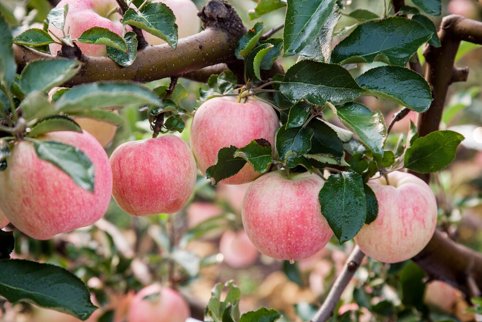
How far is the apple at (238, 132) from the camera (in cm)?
123.7
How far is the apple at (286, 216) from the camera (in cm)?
123.2
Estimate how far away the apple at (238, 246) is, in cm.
272.3
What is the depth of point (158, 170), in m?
1.237
